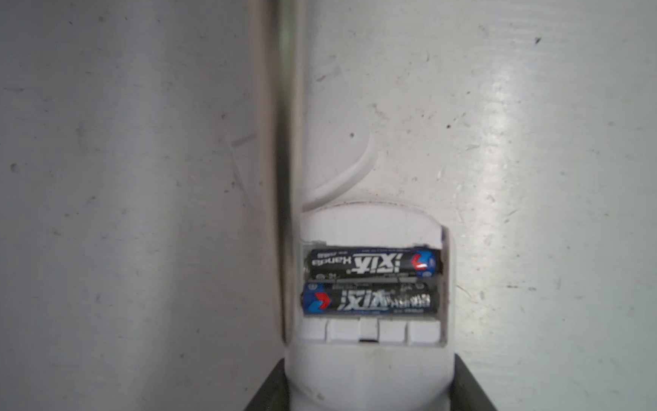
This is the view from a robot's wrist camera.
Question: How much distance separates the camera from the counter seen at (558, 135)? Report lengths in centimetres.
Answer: 9

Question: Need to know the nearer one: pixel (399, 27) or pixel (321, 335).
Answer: pixel (321, 335)

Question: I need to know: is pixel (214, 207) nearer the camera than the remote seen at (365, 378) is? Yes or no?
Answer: No

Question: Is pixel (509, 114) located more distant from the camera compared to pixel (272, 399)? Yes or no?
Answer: Yes

